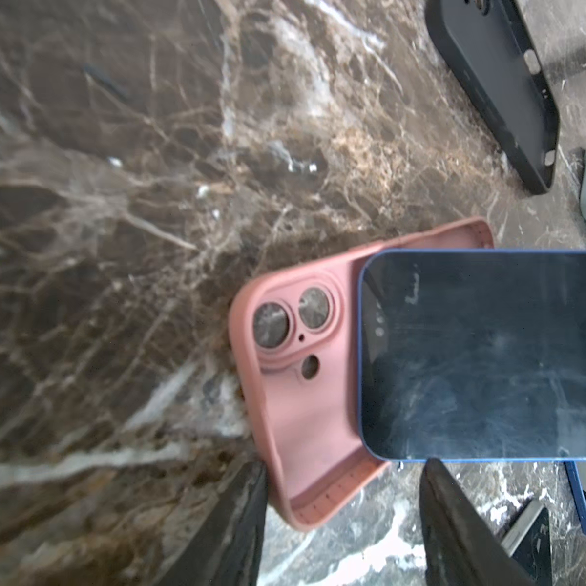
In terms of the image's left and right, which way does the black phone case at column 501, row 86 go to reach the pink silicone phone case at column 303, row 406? left
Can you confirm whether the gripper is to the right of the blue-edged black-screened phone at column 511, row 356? no
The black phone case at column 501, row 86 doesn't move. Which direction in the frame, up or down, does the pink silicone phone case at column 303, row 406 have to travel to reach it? up
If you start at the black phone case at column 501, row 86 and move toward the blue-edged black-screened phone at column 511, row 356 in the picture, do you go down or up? down
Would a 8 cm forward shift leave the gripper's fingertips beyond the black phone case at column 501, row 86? no
